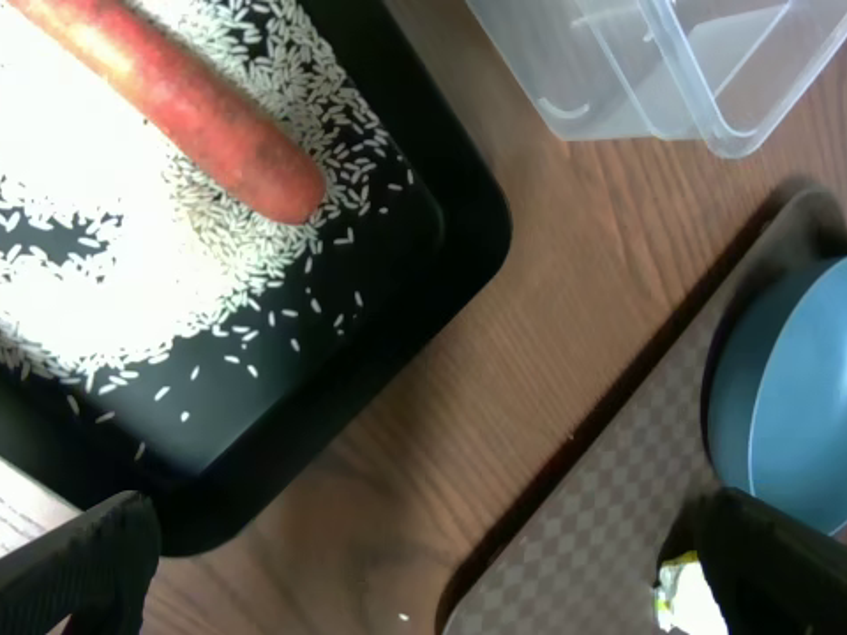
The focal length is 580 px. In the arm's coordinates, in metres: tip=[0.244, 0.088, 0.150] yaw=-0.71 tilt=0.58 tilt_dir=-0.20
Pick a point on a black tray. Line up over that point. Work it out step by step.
Black tray: at (216, 470)
Spot straight below the gripper: (234, 338)
Gap right in the picture: about -0.011 m
Gap up in the picture: about -0.053 m
Picture right, in the arm's axes = (cos(yaw), sin(yaw)) = (cos(-0.71), sin(-0.71)) = (0.758, -0.652)
Picture up, in the arm's axes = (-sin(yaw), cos(yaw)) = (0.652, 0.758)
Move = gap right * picture right + gap up * picture up = -0.011 * (0.758, -0.652) + (-0.053) * (0.652, 0.758) = (-0.043, -0.033) m
Goal = tip + move = (0.244, 0.088) + (-0.043, -0.033) = (0.201, 0.055) m
Distance to move = sqrt((-0.043)^2 + (-0.033)^2) = 0.054 m
Lined up already (within 0.02 m)? 0.054 >= 0.02, so no
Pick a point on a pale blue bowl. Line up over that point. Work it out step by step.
Pale blue bowl: at (819, 360)
Spot straight below the gripper: (234, 338)
Gap right in the picture: about 0.415 m
Gap up in the picture: about -0.056 m
Picture right, in the arm's axes = (cos(yaw), sin(yaw)) = (cos(-0.71), sin(-0.71)) = (0.758, -0.652)
Picture up, in the arm's axes = (-sin(yaw), cos(yaw)) = (0.652, 0.758)
Move = gap right * picture right + gap up * picture up = 0.415 * (0.758, -0.652) + (-0.056) * (0.652, 0.758) = (0.278, -0.313) m
Goal = tip + move = (0.244, 0.088) + (0.278, -0.313) = (0.522, -0.225) m
Distance to move = sqrt(0.278^2 + (-0.313)^2) = 0.419 m
Lined up already (within 0.02 m)? 0.419 >= 0.02, so no
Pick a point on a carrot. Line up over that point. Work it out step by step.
Carrot: at (207, 117)
Spot straight below the gripper: (234, 338)
Gap right in the picture: about -0.010 m
Gap up in the picture: about 0.081 m
Picture right, in the arm's axes = (cos(yaw), sin(yaw)) = (cos(-0.71), sin(-0.71)) = (0.758, -0.652)
Picture up, in the arm's axes = (-sin(yaw), cos(yaw)) = (0.652, 0.758)
Move = gap right * picture right + gap up * picture up = -0.010 * (0.758, -0.652) + 0.081 * (0.652, 0.758) = (0.045, 0.068) m
Goal = tip + move = (0.244, 0.088) + (0.045, 0.068) = (0.289, 0.156) m
Distance to move = sqrt(0.045^2 + 0.068^2) = 0.082 m
Lined up already (within 0.02 m)? 0.082 >= 0.02, so no
